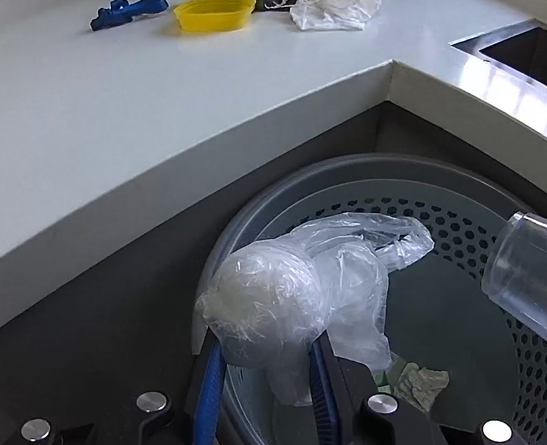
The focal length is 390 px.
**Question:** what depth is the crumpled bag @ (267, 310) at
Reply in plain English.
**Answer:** The camera is separated from the crumpled bag @ (267, 310) by 105 mm.

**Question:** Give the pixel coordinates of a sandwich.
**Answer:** I can't see the sandwich here.

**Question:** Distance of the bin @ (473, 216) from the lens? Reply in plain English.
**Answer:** The depth of the bin @ (473, 216) is 285 mm.

